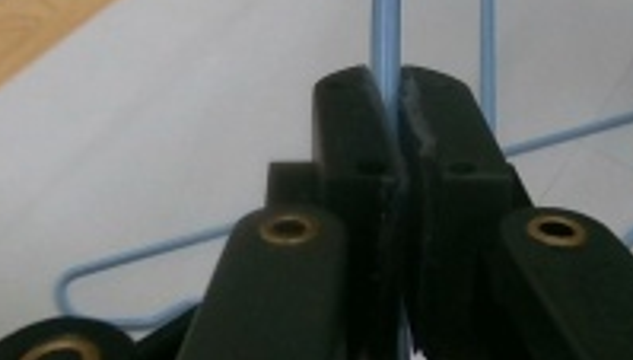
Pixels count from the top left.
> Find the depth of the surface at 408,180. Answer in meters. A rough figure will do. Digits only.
0.09
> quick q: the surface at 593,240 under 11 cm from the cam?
yes
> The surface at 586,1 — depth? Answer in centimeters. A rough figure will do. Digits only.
43
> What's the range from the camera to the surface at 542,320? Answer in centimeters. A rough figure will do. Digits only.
7
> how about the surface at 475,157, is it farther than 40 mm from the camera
yes
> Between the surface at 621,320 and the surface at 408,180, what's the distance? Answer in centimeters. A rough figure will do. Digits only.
4
